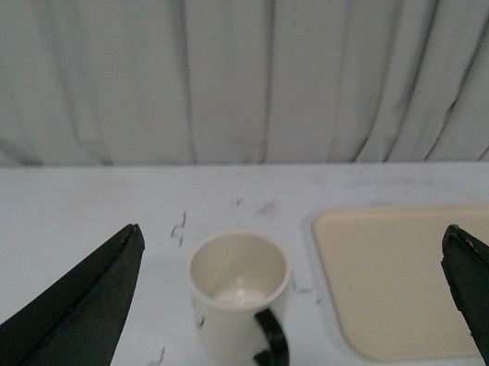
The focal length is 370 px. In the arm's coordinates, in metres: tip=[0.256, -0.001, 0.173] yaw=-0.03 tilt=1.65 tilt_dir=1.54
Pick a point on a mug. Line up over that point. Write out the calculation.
Mug: pixel (235, 293)
Where the gripper would land: below the image
Gap right in the image ≈ -0.019 m
Gap up in the image ≈ 0.213 m
Image right, in the arm's axes = (cos(yaw), sin(yaw)) = (cos(-0.03), sin(-0.03)) = (1.000, -0.030)
Image up, in the arm's axes = (-sin(yaw), cos(yaw)) = (0.030, 1.000)
Move = gap right × image right + gap up × image up = -0.019 × (1.000, -0.030) + 0.213 × (0.030, 1.000) = (-0.013, 0.214) m
Goal = tip + move = (0.256, -0.001) + (-0.013, 0.214) = (0.243, 0.213) m
Length of the move = √((-0.013)² + 0.214²) = 0.214 m
Already lined up (within 0.02 m)? 0.214 ≥ 0.02, so no
